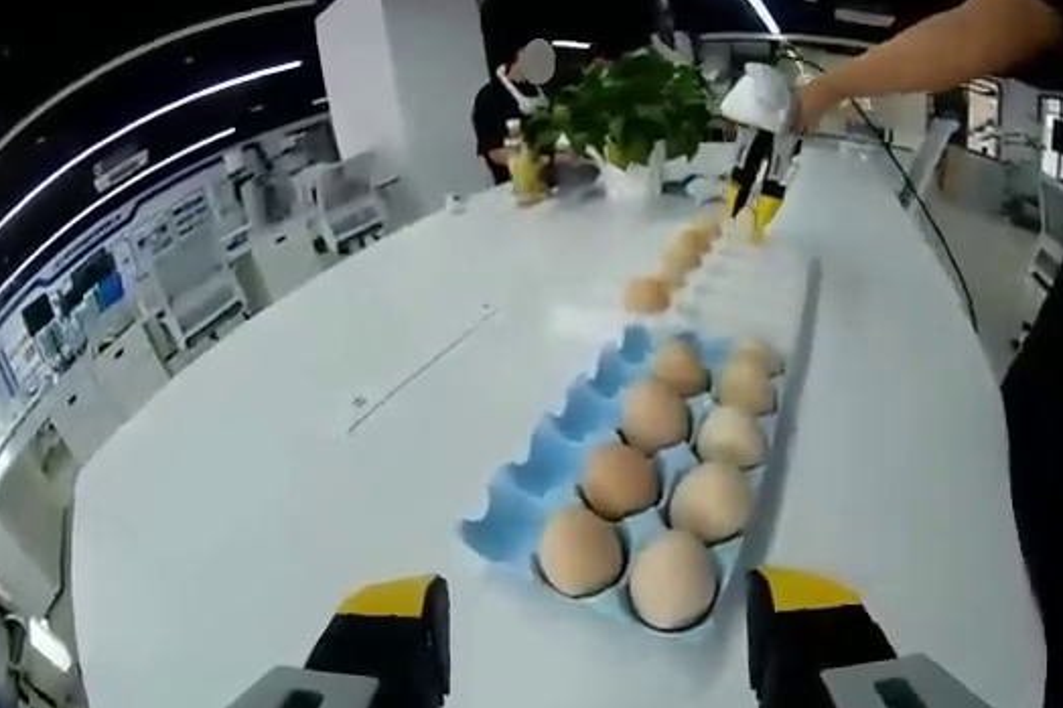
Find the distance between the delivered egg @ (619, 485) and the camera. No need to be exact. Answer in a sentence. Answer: The delivered egg @ (619, 485) sits 22 cm from the camera.
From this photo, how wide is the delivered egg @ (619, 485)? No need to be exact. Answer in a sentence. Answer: The delivered egg @ (619, 485) is roughly 4 cm across.
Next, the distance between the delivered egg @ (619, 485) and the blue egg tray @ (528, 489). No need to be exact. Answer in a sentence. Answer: A straight line from the delivered egg @ (619, 485) to the blue egg tray @ (528, 489) would be 6 cm long.
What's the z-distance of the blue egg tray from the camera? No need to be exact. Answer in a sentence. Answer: Relative to the camera, the blue egg tray sits at a depth of 25 cm.
